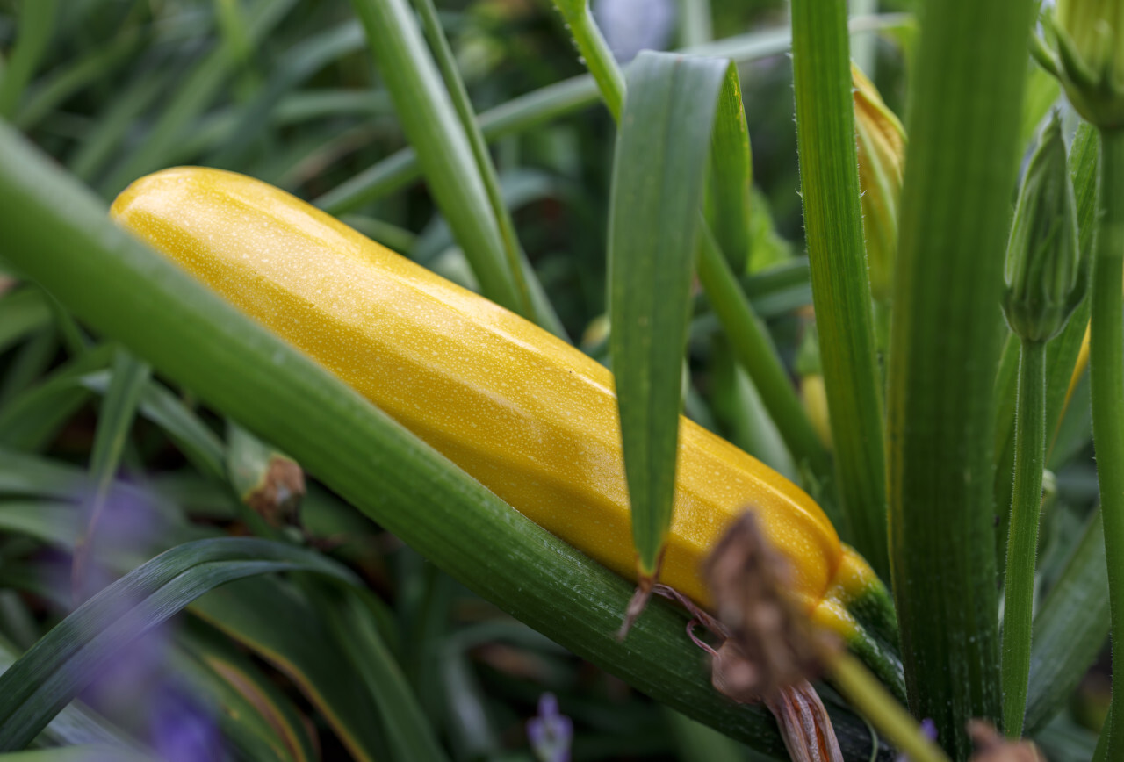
Prompt: How far is the yellow zucchini from me, looking through this camera? Reply in plain English.
Response: Around 23.2 centimetres.

Prompt: Please tell me the depth of the thick green stalk seen at 1023,535 as seen from the camera. Reply in plain English.
Response: The camera is 20.6 centimetres from the thick green stalk seen at 1023,535.

Prompt: From the camera's point of view, is the flower bud seen at 878,179 or point 1032,443 farther away? Reply in plain English.
Response: The flower bud seen at 878,179 lies farther out.

Prompt: Report the depth value at the long green leaf blade seen at 654,268. Reply in plain English.
Response: Its depth is about 18.3 centimetres.

Prompt: the depth at point 597,465? Reply in plain English.
Response: Somewhere near 23.3 centimetres.

Prompt: the depth at point 826,282? Reply in plain English.
Response: I'd estimate 23.3 centimetres.

Prompt: the depth at point 588,416? Reply in plain English.
Response: I'd estimate 23.7 centimetres.

Prompt: What is the direct line distance between the thick green stalk seen at 1023,535 and the flower bud seen at 878,179? Reply in plain English.
Response: I get 10.6 centimetres.

